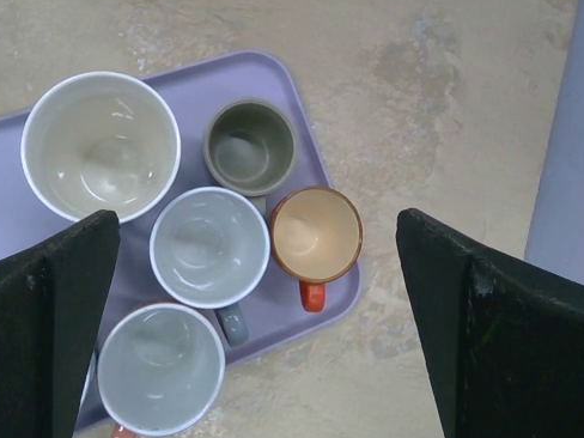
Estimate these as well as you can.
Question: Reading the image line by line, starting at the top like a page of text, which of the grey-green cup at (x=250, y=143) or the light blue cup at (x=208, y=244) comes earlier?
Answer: the grey-green cup

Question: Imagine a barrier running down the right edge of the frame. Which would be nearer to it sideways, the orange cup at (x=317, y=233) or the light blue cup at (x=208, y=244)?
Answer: the orange cup

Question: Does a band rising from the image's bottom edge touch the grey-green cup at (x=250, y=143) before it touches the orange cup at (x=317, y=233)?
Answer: no

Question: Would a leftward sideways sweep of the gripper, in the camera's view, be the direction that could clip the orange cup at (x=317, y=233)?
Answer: no

